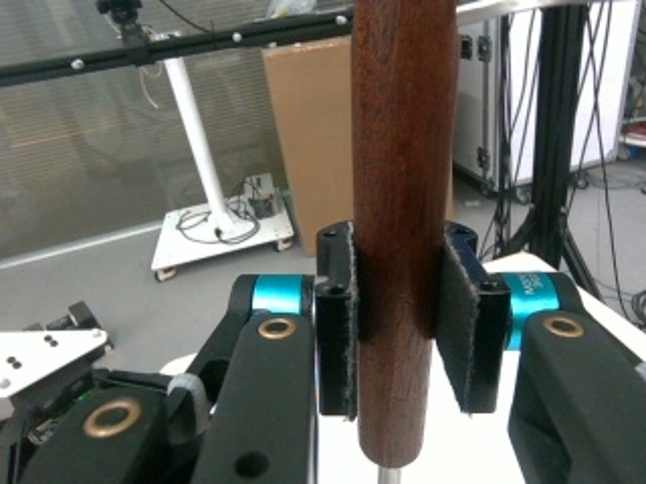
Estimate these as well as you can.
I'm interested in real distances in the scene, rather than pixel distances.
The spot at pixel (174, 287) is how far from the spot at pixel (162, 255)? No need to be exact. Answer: 0.2 metres
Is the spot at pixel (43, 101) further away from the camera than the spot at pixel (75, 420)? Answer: yes
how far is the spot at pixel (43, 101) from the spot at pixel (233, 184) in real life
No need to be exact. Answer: 1.1 metres
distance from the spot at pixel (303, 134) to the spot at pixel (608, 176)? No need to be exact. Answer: 1.7 metres
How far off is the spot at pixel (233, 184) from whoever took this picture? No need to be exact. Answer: 2.7 metres
